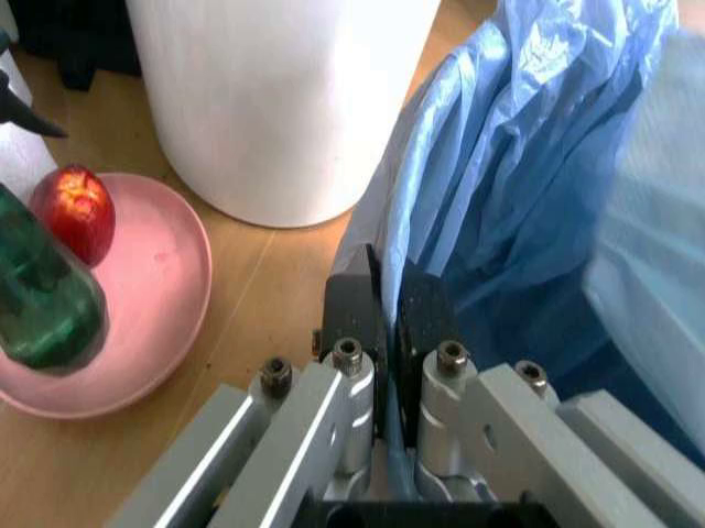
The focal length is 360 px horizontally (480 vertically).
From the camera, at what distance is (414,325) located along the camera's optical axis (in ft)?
0.327

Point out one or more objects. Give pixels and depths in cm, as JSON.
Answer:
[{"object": "pink dish", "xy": [166, 297], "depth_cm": 39.2}, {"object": "green spray bottle", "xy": [44, 303], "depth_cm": 28.9}, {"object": "blue liner", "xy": [518, 165], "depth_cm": 17.9}, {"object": "red apple", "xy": [73, 209], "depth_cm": 33.4}]

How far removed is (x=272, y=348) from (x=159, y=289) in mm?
134

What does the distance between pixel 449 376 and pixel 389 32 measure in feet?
0.964

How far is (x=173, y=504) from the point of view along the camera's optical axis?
0.061 m

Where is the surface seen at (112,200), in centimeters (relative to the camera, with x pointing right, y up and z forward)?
(-27.3, 5.6, 41.0)

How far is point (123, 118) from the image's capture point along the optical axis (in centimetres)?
48.0

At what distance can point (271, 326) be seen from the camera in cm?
42.0

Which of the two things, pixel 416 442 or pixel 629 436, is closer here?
pixel 629 436

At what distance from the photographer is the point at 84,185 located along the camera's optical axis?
0.344 metres

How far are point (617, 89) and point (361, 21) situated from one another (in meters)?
0.203

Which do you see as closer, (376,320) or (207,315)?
(376,320)

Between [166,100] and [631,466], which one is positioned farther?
[166,100]

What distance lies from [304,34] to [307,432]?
0.939 ft

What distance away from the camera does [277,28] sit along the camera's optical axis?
29.3cm

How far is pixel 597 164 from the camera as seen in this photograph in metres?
0.177

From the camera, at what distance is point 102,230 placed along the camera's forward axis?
364 millimetres

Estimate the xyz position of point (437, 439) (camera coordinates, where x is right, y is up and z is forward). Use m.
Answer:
(0.023, -0.033, 0.090)
